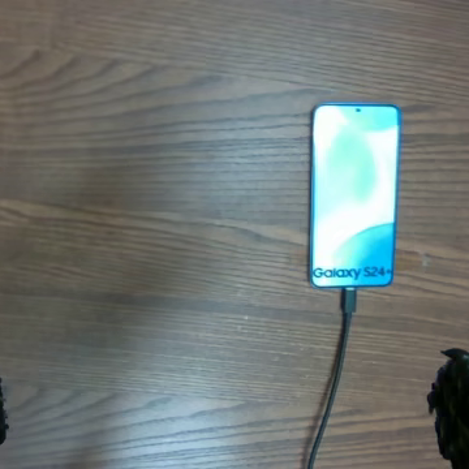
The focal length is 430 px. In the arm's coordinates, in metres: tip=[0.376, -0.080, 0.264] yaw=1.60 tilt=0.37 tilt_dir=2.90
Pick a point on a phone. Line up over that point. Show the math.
Phone: pixel (357, 129)
Going straight down, the gripper lands at: (172, 243)
Offset right in the picture ≈ 0.154 m
Offset up in the picture ≈ 0.098 m
Picture right, in the arm's axes = (cos(yaw), sin(yaw)) = (cos(1.60), sin(1.60)) = (-0.029, 1.000)
Picture up, in the arm's axes = (-sin(yaw), cos(yaw)) = (-1.000, -0.029)
Move = offset right · picture right + offset up · picture up = 0.154 · (-0.029, 1.000) + 0.098 · (-1.000, -0.029) = (-0.102, 0.151) m
Goal = tip + move = (0.376, -0.080) + (-0.102, 0.151) = (0.274, 0.071) m
Length of the move = √((-0.102)² + 0.151²) = 0.182 m
Lined up before the move (within 0.02 m)? 0.182 ≥ 0.02, so no
